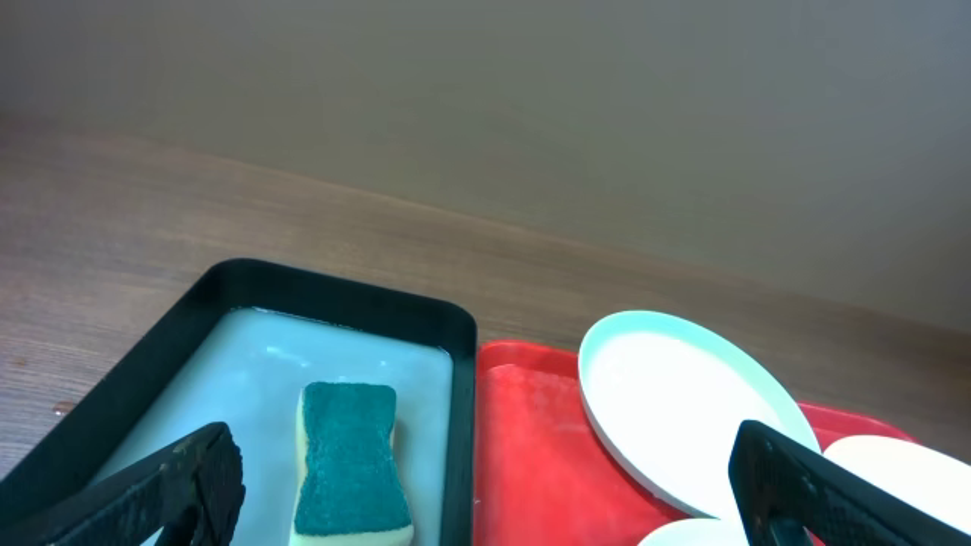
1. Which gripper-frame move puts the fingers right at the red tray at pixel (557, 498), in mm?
The move is 43 mm to the right, 180 mm down and 136 mm forward.
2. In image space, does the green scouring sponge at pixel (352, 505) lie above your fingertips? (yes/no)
No.
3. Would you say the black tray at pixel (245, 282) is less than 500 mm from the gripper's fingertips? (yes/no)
yes
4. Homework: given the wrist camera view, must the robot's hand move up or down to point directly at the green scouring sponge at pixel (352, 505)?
Down, as the camera sees it.
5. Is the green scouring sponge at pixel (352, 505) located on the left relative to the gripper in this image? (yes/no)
yes
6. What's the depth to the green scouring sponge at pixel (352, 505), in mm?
Somewhere near 228 mm.
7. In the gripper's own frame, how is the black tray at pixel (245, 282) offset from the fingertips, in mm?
In the gripper frame, the offset from the fingertips to the black tray at pixel (245, 282) is 174 mm to the left, 89 mm down and 244 mm forward.
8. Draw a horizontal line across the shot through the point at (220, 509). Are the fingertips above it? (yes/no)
Yes.
